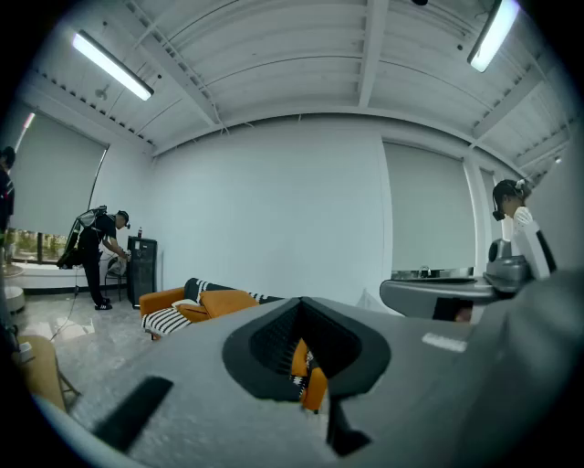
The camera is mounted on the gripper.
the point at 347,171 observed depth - 1.25 m.
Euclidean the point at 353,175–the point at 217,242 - 1.60 m.
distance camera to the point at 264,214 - 1.36 m.
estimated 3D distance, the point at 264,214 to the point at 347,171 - 0.93 m.
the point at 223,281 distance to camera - 1.37 m.
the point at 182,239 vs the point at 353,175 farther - The point at 182,239.
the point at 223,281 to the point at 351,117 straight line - 2.42 m.
